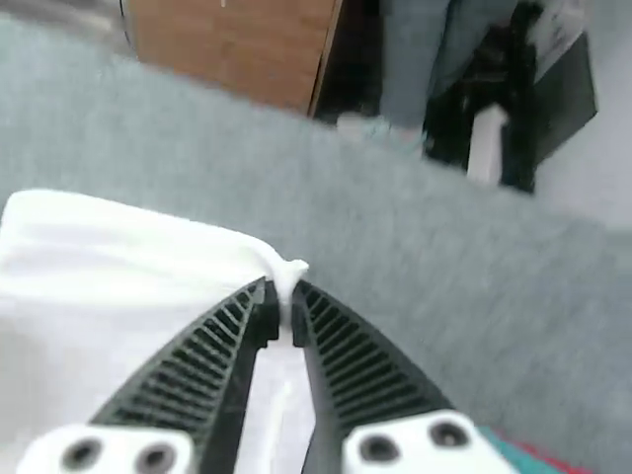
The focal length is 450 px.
When pixel (68, 124) and pixel (392, 376) are compared by camera distance, the farther is pixel (68, 124).
When pixel (497, 78) and pixel (324, 272) are compared by camera distance, the farther is pixel (497, 78).
From the viewpoint of this photo, pixel (139, 140) is 34.5 cm away.
In this image, the depth of pixel (205, 107) is roughly 37.1 cm.
The camera sees pixel (183, 193) at a depth of 32.9 cm.
A straight line from pixel (392, 376) to pixel (139, 140) would be 30.9 cm long.
The vector from pixel (183, 193) to pixel (205, 107) has a length of 8.6 cm.
The distance from pixel (68, 124) to pixel (497, 78) is 131.7 cm.
